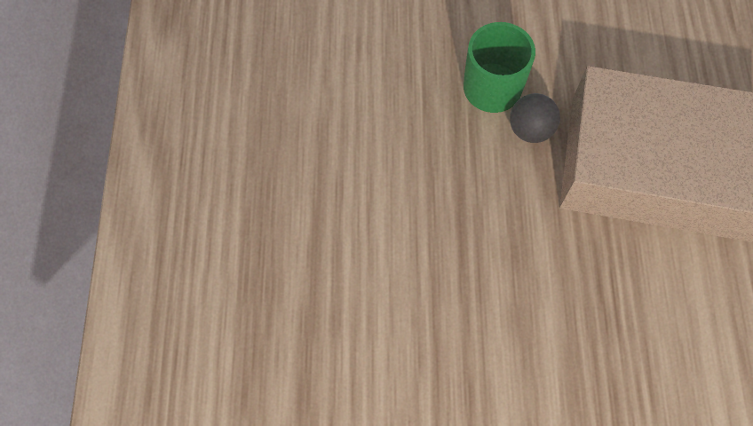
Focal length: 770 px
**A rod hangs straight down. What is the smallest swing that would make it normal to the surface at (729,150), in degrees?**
0

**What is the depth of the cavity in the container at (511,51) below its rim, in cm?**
5

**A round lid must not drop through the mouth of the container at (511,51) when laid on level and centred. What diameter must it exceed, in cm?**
5

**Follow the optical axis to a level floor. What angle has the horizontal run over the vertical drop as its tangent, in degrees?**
22

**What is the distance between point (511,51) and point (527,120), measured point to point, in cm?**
7

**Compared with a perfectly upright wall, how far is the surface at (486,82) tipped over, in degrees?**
1

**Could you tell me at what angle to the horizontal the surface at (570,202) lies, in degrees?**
90

